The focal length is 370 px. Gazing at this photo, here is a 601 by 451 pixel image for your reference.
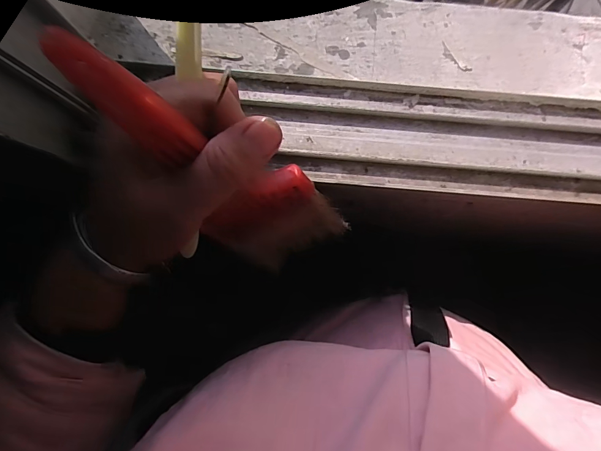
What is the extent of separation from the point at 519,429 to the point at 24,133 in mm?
266

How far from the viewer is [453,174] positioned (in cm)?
23.8

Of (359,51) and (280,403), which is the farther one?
(359,51)

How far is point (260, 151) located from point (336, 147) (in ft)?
0.31

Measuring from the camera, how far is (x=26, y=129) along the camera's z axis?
0.587ft

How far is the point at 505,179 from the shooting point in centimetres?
23.9

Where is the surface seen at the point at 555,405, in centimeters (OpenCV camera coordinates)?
(12.8, 9.0, 18.9)

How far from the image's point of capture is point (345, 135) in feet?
0.78

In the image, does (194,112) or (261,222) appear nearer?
(194,112)

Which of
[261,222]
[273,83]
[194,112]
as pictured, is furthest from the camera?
[273,83]

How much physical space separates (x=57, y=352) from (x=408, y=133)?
237 millimetres

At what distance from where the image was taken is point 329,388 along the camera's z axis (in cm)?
18.3

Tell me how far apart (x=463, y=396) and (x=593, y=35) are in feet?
0.86

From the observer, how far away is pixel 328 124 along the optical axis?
246 millimetres

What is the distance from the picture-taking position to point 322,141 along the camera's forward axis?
0.24 meters

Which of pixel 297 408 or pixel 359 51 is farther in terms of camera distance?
pixel 359 51

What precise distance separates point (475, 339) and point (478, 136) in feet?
0.53

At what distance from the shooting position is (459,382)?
17.7 centimetres

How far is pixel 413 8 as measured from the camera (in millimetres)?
259

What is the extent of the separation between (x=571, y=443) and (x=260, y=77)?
25.0 cm

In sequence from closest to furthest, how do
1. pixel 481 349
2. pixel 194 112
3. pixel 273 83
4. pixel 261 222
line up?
1. pixel 194 112
2. pixel 261 222
3. pixel 273 83
4. pixel 481 349

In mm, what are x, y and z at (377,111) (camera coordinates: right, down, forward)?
(50, -74, 243)

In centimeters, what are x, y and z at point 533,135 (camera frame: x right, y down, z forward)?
(15.5, -6.0, 25.0)
